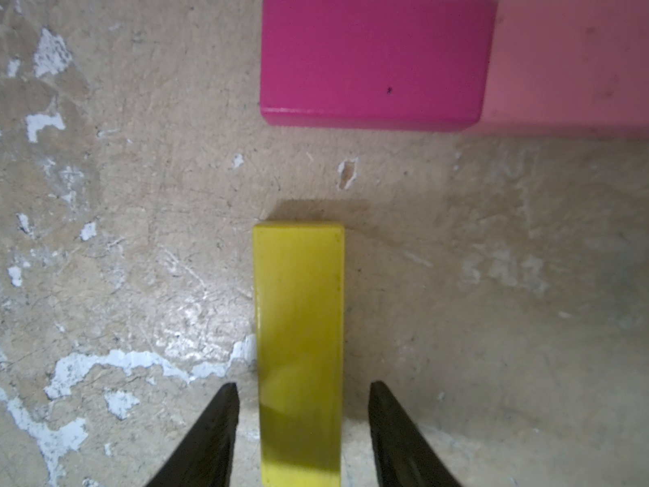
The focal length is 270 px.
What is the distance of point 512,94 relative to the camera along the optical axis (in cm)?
7.6

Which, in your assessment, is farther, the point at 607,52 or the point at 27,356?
the point at 27,356

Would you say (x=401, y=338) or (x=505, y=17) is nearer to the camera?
(x=505, y=17)

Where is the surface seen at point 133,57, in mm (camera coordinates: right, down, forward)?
(-66, -60, 88)

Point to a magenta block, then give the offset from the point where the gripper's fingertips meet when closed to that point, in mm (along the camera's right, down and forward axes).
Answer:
(372,62), offset (21, -95, -20)

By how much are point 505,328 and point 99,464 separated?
0.18 meters

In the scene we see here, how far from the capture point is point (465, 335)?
0.341 ft

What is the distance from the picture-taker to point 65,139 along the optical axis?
0.303 ft

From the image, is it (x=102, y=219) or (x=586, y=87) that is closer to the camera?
(x=586, y=87)

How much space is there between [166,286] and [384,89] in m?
0.10

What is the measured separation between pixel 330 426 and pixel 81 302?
10.6 cm

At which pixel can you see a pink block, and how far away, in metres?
[587, 62], 0.075 metres

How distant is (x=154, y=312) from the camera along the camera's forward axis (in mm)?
103

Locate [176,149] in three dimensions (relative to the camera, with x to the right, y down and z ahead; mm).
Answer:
(-53, -31, 93)

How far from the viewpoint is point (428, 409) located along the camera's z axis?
0.358ft

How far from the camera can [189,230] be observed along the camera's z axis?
98 millimetres

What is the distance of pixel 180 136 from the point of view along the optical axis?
9.2 centimetres

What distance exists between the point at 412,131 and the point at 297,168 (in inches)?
1.55

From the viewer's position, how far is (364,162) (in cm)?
9.4
